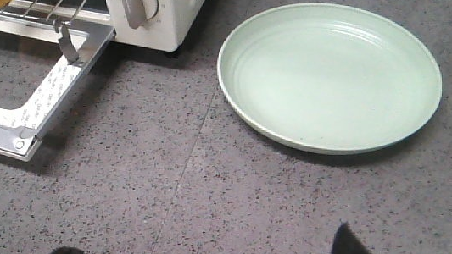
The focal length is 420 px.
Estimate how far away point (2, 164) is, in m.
0.364
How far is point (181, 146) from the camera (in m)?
0.368
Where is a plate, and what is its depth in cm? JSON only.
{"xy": [329, 79], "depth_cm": 40.6}
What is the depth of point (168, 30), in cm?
38.5
